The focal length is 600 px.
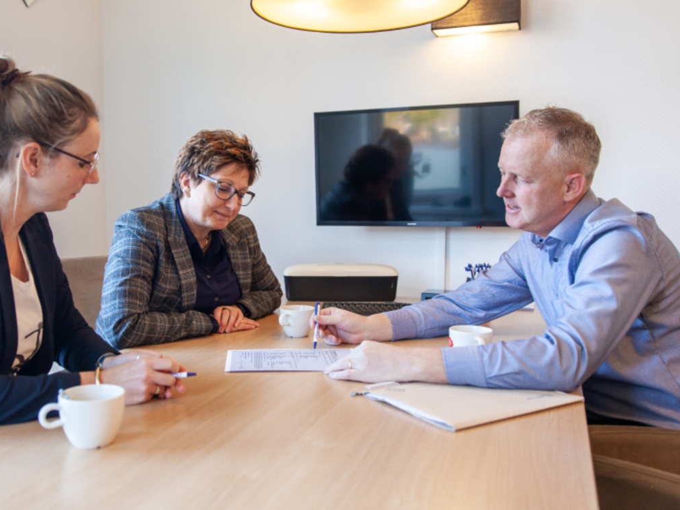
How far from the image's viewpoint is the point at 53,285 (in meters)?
1.29

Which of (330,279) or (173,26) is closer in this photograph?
(330,279)

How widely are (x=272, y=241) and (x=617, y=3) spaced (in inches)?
73.0

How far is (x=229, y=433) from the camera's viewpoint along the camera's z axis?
33.2 inches

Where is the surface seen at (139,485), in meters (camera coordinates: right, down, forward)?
(-0.23, 0.26, 0.67)

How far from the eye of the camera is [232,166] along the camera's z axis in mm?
1759

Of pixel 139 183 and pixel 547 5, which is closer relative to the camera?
pixel 547 5

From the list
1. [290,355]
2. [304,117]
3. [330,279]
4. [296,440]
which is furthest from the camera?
[304,117]

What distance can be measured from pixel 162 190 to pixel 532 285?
86.6 inches

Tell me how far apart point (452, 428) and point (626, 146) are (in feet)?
7.14

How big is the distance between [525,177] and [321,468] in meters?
0.97

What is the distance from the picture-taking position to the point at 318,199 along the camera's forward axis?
291 cm

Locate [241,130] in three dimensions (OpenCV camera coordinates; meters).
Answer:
(-0.51, -0.64, 3.08)

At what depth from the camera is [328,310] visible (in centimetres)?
147

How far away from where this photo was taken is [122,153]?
3258mm

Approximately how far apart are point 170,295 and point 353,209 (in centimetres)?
138

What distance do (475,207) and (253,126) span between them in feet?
3.85

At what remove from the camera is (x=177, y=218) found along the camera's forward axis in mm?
1728

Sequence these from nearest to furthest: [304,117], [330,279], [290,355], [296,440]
1. [296,440]
2. [290,355]
3. [330,279]
4. [304,117]

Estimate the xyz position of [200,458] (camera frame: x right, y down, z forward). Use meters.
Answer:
(-0.18, 0.26, 0.75)

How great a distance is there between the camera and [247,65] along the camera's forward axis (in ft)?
9.99

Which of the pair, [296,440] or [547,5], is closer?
[296,440]

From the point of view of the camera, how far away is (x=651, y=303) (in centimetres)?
132
